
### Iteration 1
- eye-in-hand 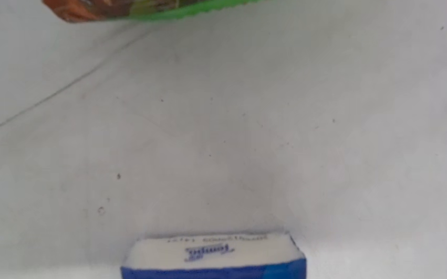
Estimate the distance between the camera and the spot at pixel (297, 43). 11.5cm

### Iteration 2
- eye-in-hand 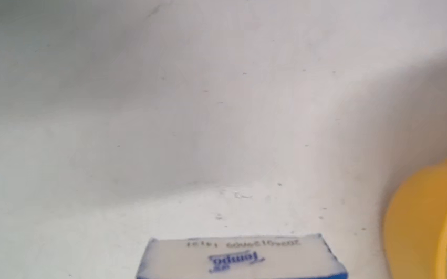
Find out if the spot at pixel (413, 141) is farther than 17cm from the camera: yes

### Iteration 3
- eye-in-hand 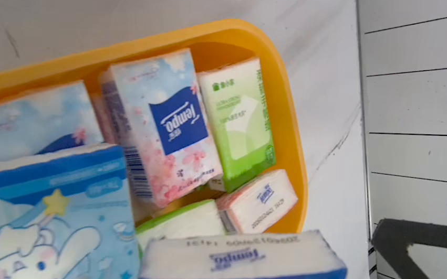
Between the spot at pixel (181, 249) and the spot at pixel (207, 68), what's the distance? 14.7cm
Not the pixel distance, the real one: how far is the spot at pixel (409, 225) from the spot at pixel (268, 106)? 11.8cm
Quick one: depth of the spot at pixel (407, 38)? 46.2cm
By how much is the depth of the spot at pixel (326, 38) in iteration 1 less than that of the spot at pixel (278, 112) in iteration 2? 9.5cm
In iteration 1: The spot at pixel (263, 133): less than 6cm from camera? no
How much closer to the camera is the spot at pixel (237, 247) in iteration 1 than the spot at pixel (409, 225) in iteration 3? 6.2cm
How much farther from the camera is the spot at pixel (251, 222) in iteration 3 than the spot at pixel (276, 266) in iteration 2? 13.3cm
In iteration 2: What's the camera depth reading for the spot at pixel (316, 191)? 21.8cm
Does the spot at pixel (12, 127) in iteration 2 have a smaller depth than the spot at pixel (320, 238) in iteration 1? no
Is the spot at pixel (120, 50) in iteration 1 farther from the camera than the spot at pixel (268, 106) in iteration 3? no
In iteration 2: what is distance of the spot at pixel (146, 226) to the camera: 20.0cm
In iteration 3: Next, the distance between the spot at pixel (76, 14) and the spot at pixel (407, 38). 41.5cm
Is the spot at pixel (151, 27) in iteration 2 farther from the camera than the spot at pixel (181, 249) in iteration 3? yes
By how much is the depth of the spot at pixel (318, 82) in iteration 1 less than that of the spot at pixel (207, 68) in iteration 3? 10.4cm
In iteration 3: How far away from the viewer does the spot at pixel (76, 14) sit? 21.1cm
